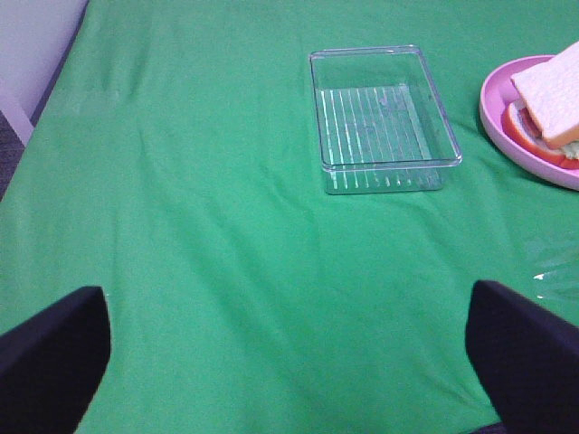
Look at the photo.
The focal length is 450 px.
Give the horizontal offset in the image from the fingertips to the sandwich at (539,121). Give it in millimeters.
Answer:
right: 267 millimetres
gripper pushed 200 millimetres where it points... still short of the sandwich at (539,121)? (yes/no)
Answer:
yes
